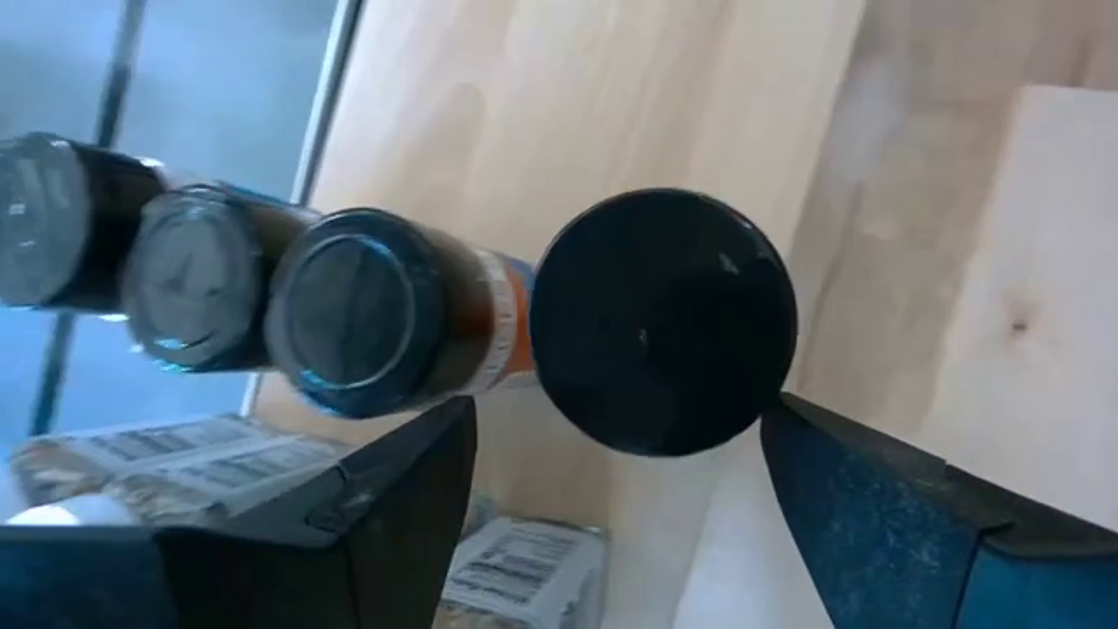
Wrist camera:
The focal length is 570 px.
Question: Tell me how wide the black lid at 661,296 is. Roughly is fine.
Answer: 4 cm

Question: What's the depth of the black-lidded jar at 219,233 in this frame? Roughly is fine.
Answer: 13 cm

